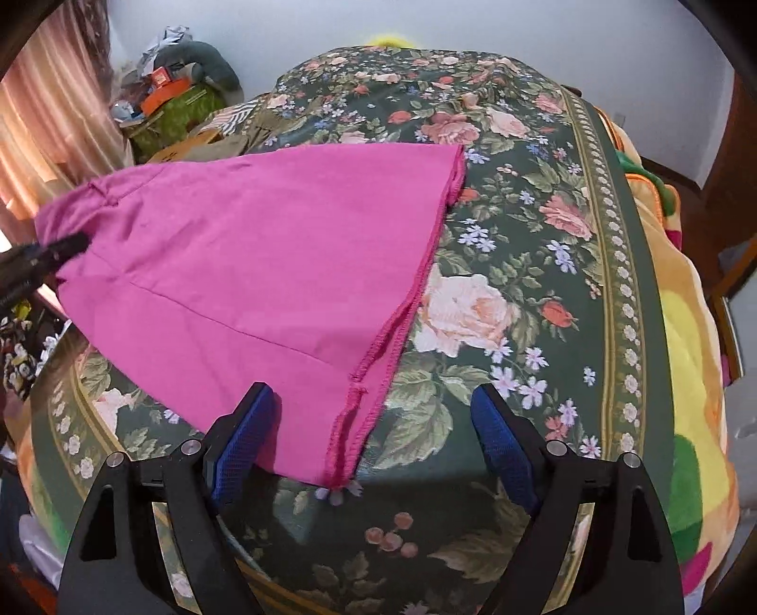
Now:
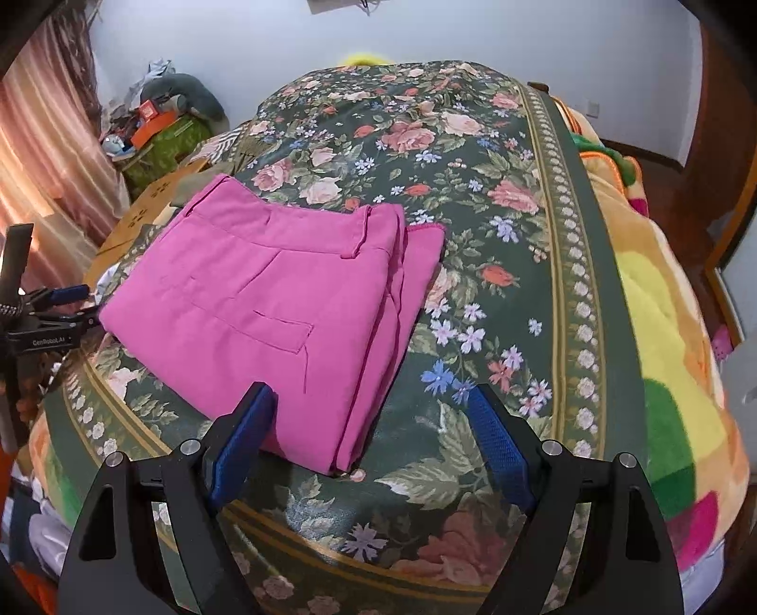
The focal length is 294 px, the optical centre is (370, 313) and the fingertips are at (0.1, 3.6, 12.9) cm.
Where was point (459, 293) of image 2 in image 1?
[519, 332]
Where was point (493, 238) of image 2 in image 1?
[552, 266]
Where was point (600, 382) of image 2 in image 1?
[639, 438]
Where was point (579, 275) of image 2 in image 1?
[629, 317]
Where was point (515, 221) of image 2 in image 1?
[572, 247]
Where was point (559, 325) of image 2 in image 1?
[610, 373]
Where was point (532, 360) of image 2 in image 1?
[584, 414]
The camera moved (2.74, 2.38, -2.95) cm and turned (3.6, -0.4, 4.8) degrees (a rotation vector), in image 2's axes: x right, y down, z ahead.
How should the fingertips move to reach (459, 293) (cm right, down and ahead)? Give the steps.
Match in image 1: (519, 332)
Lens distortion: too large to triangulate
Estimated depth ≈ 16.4 cm
Right of the camera = (x - centre x) * depth / focal length = (459 - 370) * 16.4 / 294 = 5.0 cm
Down from the camera = (y - centre y) * depth / focal length = (293 - 313) * 16.4 / 294 = -1.1 cm
From the fingertips = (right, down, depth) - fingertips = (5.0, -1.1, 16.4) - (0.1, 3.6, 12.9) = (4.9, -4.7, 3.5) cm
Between the fingers? no
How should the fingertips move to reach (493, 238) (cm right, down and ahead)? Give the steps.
Match in image 1: (552, 266)
Lens distortion: too large to triangulate
Estimated depth ≈ 19.0 cm
Right of the camera ≈ 8.7 cm
Down from the camera ≈ -5.3 cm
From the fingertips = (right, down, depth) - fingertips = (8.7, -5.3, 19.0) - (0.1, 3.6, 12.9) = (8.6, -8.9, 6.1) cm
Between the fingers? no
